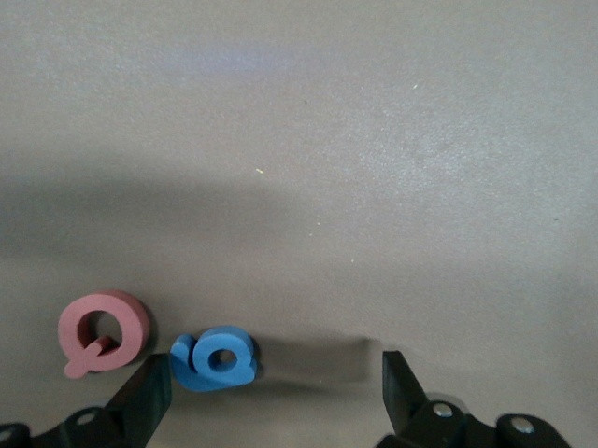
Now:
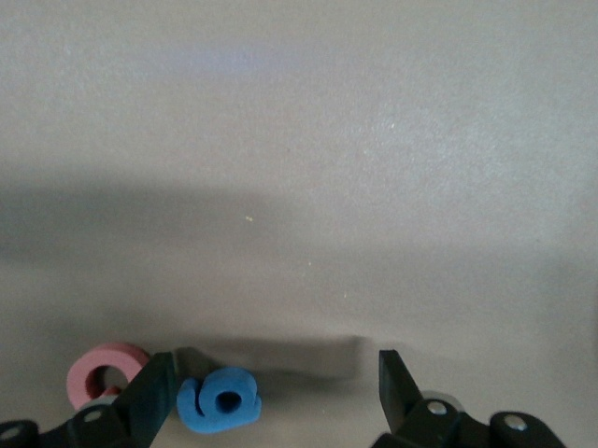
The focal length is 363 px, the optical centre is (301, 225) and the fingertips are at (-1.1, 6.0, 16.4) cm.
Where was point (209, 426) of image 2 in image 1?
[202, 383]
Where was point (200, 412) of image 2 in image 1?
[193, 368]
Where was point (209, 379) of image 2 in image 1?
[204, 336]
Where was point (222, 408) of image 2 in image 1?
[216, 367]
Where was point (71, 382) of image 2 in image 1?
[63, 325]
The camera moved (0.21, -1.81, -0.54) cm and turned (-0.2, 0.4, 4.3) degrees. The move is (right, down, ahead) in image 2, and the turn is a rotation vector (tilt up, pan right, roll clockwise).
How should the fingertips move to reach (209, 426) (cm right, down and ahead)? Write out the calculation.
In image 1: (202, 383)
Lens distortion: small
Without the rotation = (202, 383) rotated by (0.2, -0.4, -4.3) degrees = (212, 389)
Disparity in y = 389 - 426 = -37 px
Pixels from centre = 389 - 225 = 164 px
Depth = (focal length × move down - pixels from centre × move ahead) / disparity = (363 × (-1.81) - 164 × (-0.54)) / (-37) = (-657.03 - (-88.56)) / (-37) = -568.47 / (-37) = 15.4 cm
Right of the camera = (x - centre x) × depth / focal length = (209 - 301) × 15.4 / 363 = -3.9 cm
Down from the camera = (y - centre y) × depth / focal length = (426 - 225) × 15.4 / 363 = 8.5 cm
From the fingertips = (right, down, depth) - fingertips = (-3.9, 8.5, 15.4) - (-1.1, 6.0, 16.4) = (-2.8, 2.5, -1.0) cm
Between the fingers? no
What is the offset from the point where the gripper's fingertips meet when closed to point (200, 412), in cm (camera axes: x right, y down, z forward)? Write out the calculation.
In image 1: (193, 368)
Lens distortion: small
Without the rotation = (193, 368) rotated by (0.2, -0.4, -4.3) degrees = (201, 375)
Disparity in y = 375 - 412 = -37 px
Pixels from centre = 375 - 225 = 150 px
Depth = (focal length × move down - pixels from centre × move ahead) / disparity = (363 × (-1.81) - 150 × (-0.54)) / (-37) = (-657.03 - (-81)) / (-37) = -576.03 / (-37) = 15.6 cm
Right of the camera = (x - centre x) × depth / focal length = (200 - 301) × 15.6 / 363 = -4.3 cm
Down from the camera = (y - centre y) × depth / focal length = (412 - 225) × 15.6 / 363 = 8.0 cm
From the fingertips = (right, down, depth) - fingertips = (-4.3, 8.0, 15.6) - (-1.1, 6.0, 16.4) = (-3.2, 2.0, -0.8) cm
Between the fingers? no
